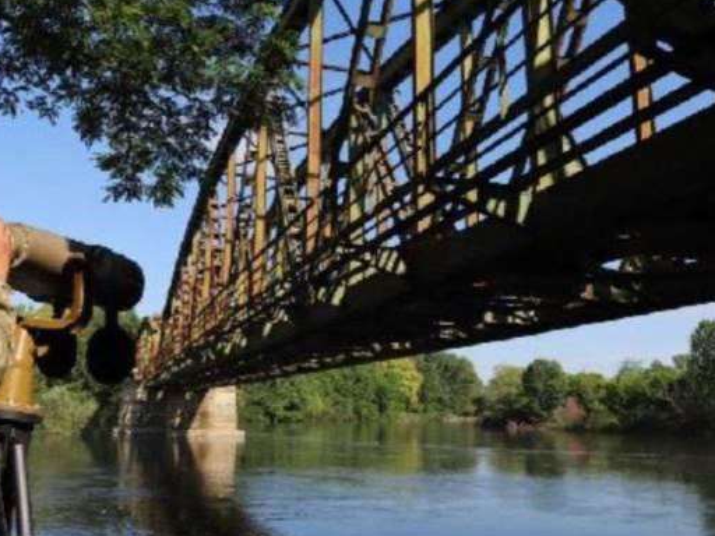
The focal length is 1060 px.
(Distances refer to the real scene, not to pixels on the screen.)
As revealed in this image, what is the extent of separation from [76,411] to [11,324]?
6837cm

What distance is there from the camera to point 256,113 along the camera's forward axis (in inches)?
372

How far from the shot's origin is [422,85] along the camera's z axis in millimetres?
11458

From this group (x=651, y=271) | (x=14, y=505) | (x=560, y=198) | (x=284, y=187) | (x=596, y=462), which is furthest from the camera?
(x=596, y=462)

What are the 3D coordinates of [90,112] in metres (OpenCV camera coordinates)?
(-2.28, -1.33, 8.97)

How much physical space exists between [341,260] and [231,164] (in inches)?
774

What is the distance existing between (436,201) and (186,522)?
15161 mm

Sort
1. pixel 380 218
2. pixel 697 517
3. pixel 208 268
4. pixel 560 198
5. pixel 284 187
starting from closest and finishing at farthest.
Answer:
1. pixel 560 198
2. pixel 380 218
3. pixel 284 187
4. pixel 697 517
5. pixel 208 268

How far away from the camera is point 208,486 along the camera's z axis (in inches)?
1224

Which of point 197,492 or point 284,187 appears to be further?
point 197,492

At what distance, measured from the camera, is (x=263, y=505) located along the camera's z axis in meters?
26.0

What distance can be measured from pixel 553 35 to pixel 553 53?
8.9 inches

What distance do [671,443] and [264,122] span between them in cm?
6693

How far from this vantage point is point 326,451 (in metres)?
52.9

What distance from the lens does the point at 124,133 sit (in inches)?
370

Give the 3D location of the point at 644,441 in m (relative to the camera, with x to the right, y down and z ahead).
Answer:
(19.54, 11.86, 73.29)

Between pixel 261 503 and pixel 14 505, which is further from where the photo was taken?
pixel 261 503

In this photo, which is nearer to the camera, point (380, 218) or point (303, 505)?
point (380, 218)

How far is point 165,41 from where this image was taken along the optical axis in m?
8.35

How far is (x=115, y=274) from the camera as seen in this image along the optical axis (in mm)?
2712

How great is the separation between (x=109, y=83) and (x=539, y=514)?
19108mm

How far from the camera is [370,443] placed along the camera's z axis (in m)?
66.2

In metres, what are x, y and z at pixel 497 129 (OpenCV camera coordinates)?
(1.06, -1.05, 8.07)
